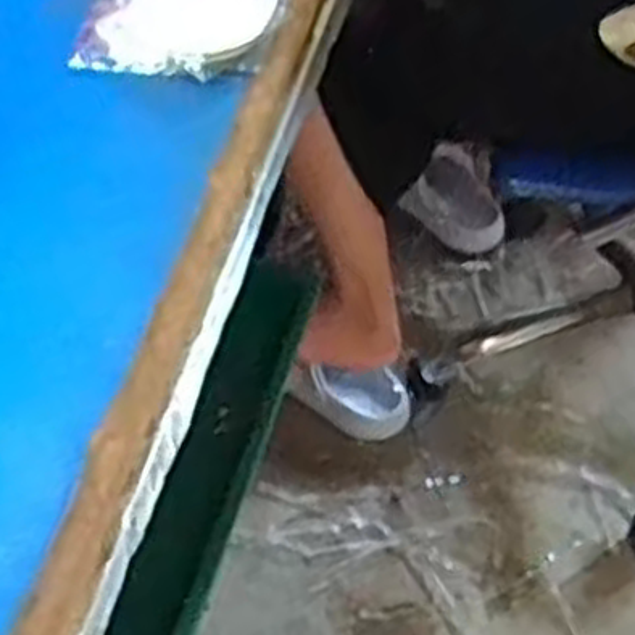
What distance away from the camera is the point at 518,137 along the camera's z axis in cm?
104.5

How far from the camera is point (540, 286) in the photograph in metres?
1.566

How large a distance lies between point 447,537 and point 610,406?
29.6cm

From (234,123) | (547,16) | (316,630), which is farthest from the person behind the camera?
(316,630)

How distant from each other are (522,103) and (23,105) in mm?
506

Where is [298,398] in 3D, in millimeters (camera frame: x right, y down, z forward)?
(-23, 102, 1389)

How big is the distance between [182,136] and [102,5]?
0.132 m

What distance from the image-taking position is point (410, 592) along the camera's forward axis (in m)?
1.260

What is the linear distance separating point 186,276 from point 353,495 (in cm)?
78.6

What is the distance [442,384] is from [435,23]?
0.542 m

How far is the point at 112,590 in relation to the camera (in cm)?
50.1

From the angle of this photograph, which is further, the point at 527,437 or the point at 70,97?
the point at 527,437

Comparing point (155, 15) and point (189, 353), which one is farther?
point (155, 15)

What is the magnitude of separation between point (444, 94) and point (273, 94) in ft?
1.288

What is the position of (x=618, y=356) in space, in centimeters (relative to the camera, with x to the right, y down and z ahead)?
(40.7, 5.4, 149.0)

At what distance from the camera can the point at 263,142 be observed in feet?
2.224

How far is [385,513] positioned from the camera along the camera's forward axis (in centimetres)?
131.9

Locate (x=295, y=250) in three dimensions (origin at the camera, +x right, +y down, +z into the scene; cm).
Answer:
(-2.1, -6.5, 108.3)

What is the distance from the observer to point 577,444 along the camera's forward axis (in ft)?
4.553

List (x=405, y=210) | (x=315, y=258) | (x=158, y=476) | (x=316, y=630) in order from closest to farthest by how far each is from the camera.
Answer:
1. (x=158, y=476)
2. (x=315, y=258)
3. (x=316, y=630)
4. (x=405, y=210)

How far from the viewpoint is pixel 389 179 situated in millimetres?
1094

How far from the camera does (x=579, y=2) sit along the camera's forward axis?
97.8 centimetres

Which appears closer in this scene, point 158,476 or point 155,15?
point 158,476
